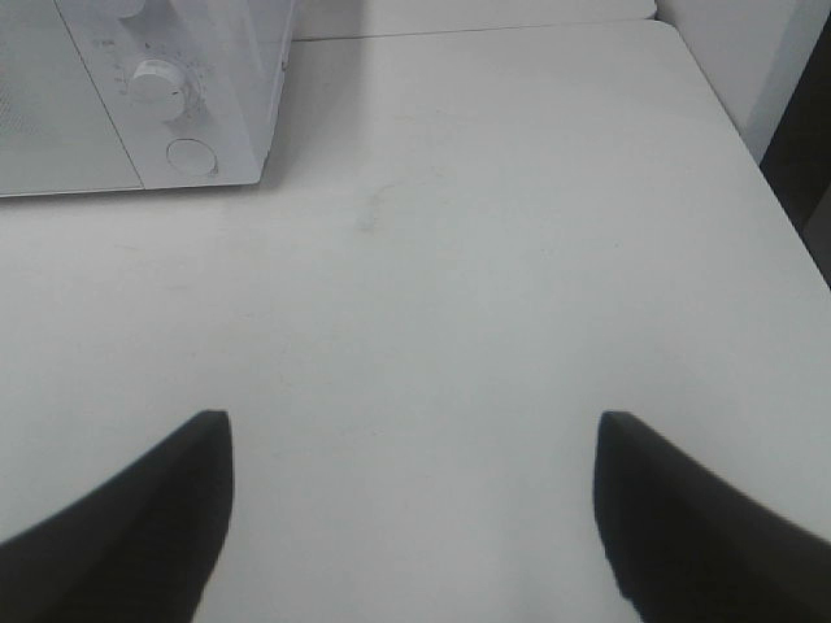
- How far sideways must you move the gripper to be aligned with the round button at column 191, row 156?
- 16.2 centimeters left.
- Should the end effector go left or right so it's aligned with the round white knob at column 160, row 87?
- left
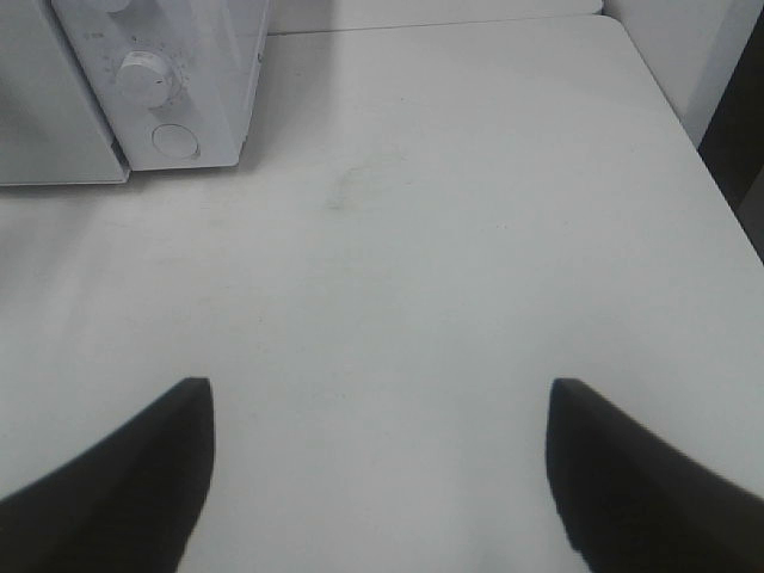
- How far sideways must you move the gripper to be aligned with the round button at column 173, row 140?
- 16.4 centimeters left.
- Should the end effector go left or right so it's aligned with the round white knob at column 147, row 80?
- left
